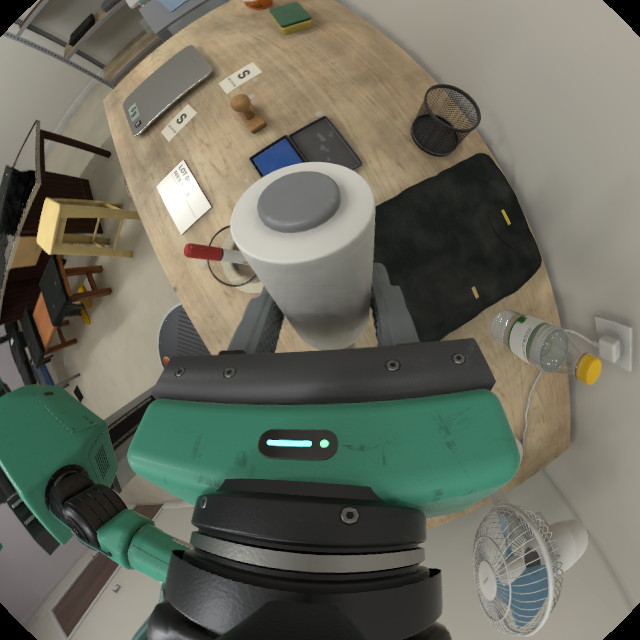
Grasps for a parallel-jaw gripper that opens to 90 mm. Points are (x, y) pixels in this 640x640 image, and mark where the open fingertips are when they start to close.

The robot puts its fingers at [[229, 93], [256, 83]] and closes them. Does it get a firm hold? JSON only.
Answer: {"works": false, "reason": "misses"}

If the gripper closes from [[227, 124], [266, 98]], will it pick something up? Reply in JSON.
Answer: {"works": true}

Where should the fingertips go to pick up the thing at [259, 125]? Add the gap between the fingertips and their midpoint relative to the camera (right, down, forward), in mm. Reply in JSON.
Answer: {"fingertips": [[231, 117], [258, 100]], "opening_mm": 51, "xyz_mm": [-118, -332, 296]}

